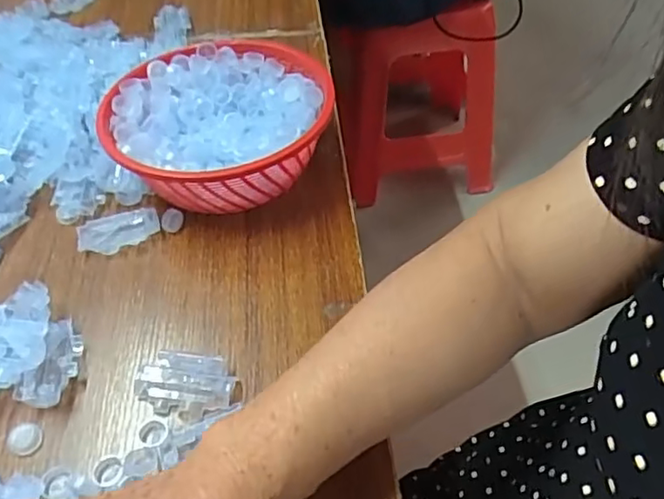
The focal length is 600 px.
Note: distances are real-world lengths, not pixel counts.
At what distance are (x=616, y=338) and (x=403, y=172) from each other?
4.010 ft

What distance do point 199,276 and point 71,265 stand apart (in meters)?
0.114

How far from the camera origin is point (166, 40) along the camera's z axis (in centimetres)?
70.1

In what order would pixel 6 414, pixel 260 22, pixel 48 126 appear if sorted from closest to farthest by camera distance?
1. pixel 6 414
2. pixel 48 126
3. pixel 260 22

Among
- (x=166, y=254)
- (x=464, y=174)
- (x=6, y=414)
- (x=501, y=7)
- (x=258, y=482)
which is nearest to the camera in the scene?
(x=258, y=482)

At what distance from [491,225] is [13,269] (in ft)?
1.305

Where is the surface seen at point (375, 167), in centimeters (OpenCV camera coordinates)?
(10.4, -19.6, 145.6)

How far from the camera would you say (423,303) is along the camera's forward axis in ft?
1.155

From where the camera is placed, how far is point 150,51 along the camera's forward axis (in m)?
0.689

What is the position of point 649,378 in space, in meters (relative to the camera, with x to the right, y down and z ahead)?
(0.136, 0.055, 0.258)

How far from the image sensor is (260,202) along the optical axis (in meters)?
0.528

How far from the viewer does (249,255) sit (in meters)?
0.510

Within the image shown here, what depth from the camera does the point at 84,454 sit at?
40.2 centimetres

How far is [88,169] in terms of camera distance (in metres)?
0.554

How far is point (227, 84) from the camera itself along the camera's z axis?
1.912 ft

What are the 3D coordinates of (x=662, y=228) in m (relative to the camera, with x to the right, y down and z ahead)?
(0.155, -0.010, 0.283)

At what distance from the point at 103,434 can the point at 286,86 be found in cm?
33.5

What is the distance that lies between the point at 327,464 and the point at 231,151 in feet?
0.953

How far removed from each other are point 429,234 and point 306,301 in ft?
3.892

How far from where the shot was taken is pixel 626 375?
0.272m

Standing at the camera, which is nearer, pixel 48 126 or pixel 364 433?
pixel 364 433

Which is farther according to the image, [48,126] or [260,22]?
[260,22]

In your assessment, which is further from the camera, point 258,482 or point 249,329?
point 249,329
